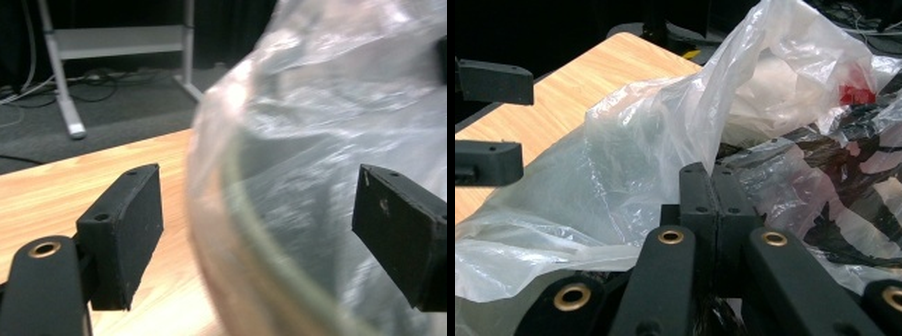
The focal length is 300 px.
Seen from the camera, the spot at pixel x=1, y=210 lies at a depth of 349mm.
Checking the spot at pixel x=143, y=44 against the spot at pixel x=388, y=41, the farther from the camera turns out to be the spot at pixel x=143, y=44.
Measured point to point, the spot at pixel x=1, y=210 and the spot at pixel x=225, y=70 are 2135mm apart.
From the viewpoint of this photo, the spot at pixel x=89, y=218 is 66mm away.
The z-distance from the camera to the spot at pixel x=225, y=70 is 2312mm.
